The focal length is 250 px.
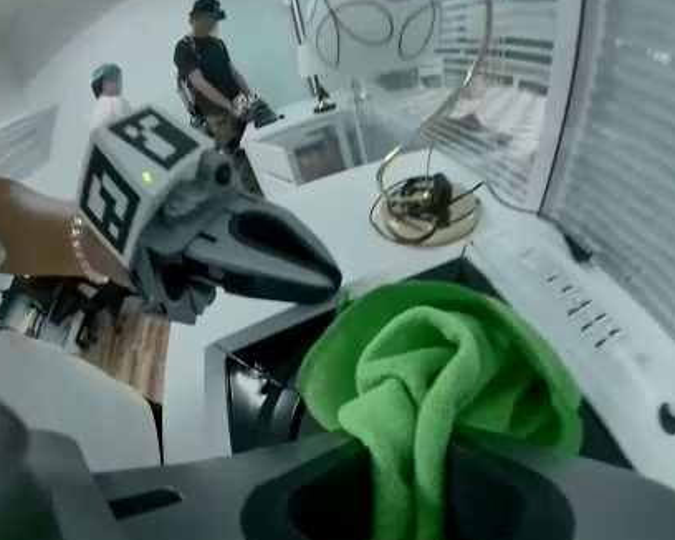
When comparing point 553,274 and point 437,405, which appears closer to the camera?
point 437,405

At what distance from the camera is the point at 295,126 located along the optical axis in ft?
4.441

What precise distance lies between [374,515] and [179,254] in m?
0.177

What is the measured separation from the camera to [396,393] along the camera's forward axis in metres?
0.087

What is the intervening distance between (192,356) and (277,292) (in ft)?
0.776

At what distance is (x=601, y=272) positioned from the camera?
0.214 meters

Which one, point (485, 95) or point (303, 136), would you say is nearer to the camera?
point (485, 95)

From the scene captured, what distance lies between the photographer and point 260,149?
2.769 feet

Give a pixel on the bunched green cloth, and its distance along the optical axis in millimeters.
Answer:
(432, 371), 87 millimeters

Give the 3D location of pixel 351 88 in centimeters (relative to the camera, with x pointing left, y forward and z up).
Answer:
(-2.2, 110.6, 87.4)

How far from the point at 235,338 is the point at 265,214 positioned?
0.346ft

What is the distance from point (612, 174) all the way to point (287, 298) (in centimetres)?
39.5

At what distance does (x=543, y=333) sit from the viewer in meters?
0.122

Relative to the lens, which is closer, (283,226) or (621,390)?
(621,390)

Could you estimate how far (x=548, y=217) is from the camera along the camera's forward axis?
30.1cm

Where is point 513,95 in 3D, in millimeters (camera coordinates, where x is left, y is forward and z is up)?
(-259, 300, 298)

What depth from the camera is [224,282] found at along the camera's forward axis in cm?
17.6

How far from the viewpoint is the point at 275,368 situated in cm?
19.7
